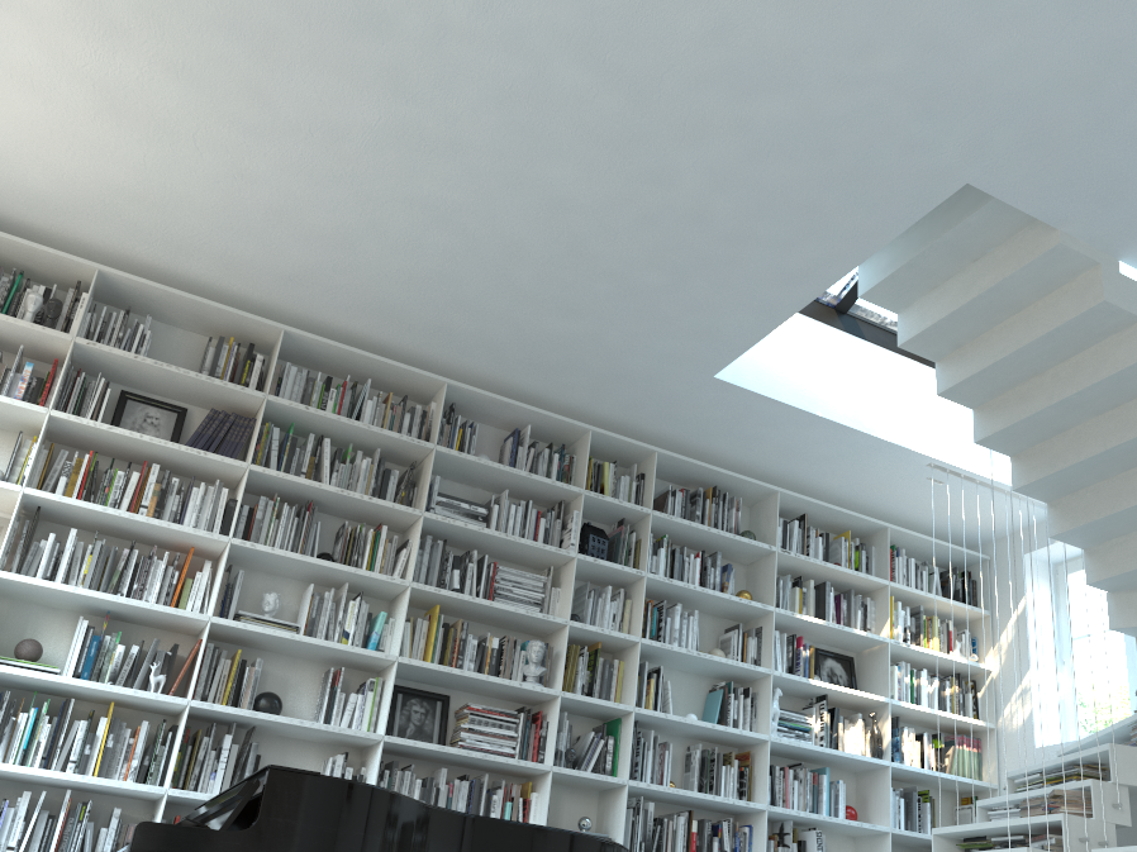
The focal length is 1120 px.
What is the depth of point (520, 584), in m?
5.84
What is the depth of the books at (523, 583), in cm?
585.3
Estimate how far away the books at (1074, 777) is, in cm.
553.8
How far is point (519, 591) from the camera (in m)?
5.83
